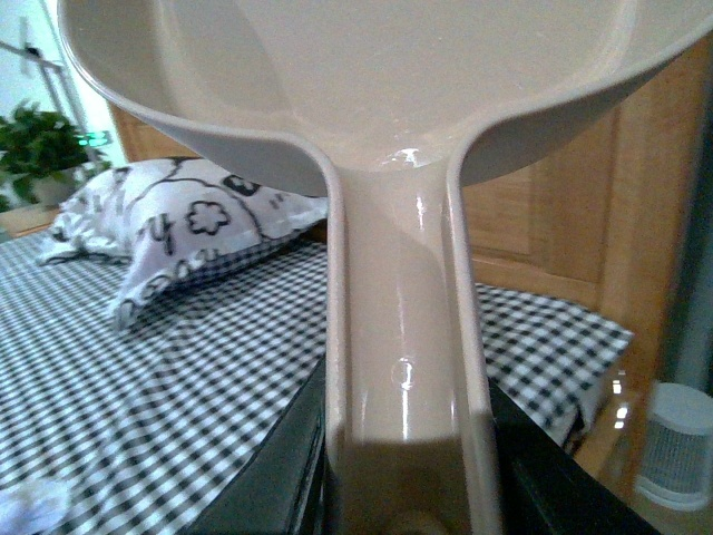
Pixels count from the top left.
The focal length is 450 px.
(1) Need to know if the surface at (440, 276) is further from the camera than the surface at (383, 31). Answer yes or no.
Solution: No
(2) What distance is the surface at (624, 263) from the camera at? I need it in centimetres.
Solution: 51.5 cm
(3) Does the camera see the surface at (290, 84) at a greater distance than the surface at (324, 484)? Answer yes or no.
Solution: Yes
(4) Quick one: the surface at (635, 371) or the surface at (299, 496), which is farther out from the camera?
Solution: The surface at (635, 371)
